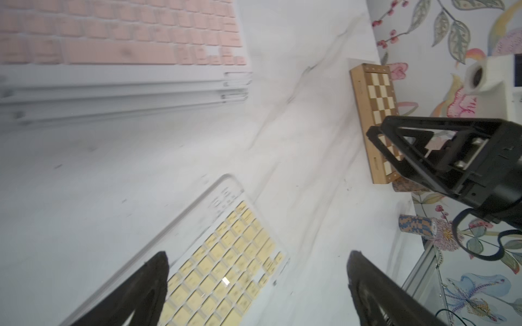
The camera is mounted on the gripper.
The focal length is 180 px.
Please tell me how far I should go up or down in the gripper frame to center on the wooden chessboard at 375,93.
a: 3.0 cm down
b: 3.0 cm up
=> b
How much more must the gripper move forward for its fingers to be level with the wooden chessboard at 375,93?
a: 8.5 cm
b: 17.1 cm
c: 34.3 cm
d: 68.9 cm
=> c
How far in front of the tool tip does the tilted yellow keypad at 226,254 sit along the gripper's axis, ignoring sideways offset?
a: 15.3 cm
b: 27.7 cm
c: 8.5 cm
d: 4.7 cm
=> c
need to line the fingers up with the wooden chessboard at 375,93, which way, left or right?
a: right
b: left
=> a
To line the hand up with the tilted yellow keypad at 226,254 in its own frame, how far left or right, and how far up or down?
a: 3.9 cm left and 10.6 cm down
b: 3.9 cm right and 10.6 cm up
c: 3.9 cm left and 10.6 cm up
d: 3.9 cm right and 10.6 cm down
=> a
